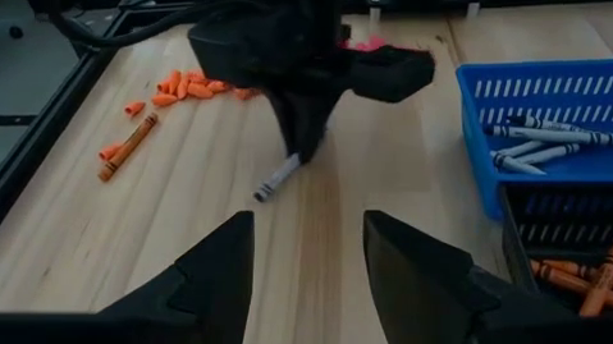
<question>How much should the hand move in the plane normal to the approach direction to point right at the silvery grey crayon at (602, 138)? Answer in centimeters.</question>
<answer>Shift 23 centimeters to the right and 3 centimeters down.</answer>
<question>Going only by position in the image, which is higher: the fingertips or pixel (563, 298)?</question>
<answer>The fingertips are higher in the image.</answer>
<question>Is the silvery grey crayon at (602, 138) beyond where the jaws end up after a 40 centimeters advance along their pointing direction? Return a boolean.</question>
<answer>false</answer>
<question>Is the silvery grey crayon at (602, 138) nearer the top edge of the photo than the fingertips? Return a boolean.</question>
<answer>True.</answer>
